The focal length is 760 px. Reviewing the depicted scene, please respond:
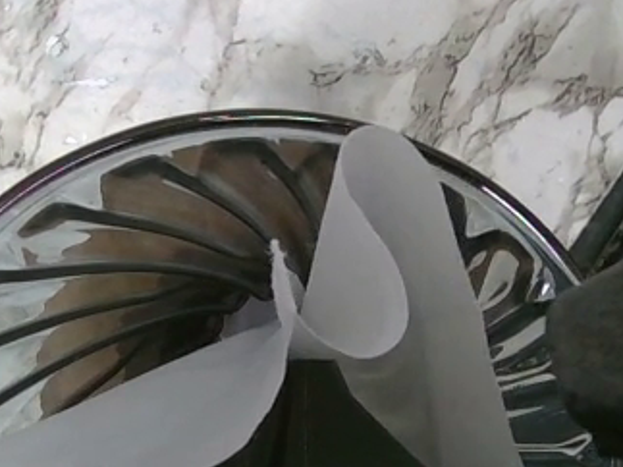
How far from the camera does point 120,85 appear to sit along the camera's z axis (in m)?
0.289

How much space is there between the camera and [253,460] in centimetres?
8.4

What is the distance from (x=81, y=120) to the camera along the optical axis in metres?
0.291

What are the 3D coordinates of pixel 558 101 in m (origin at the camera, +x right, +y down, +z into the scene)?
(0.099, -0.053, 0.301)

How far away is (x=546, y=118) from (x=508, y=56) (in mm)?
29

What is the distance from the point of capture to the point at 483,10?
29.3 cm

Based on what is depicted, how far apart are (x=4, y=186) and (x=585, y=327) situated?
0.279 meters

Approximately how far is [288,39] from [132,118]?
0.220 feet

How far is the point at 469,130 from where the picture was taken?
30.1 centimetres

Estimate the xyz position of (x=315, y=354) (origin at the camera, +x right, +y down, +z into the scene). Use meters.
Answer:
(0.001, 0.021, 0.130)

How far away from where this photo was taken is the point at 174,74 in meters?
0.290

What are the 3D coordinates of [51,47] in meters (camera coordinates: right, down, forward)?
(-0.097, -0.069, 0.285)

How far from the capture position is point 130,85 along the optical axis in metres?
0.290

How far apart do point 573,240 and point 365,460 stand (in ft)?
0.828

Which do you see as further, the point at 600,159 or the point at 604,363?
the point at 600,159

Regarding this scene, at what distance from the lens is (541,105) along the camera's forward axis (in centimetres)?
30.1

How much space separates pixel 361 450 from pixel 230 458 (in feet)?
0.049

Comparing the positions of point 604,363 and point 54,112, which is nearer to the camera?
point 604,363

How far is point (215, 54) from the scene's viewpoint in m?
0.290
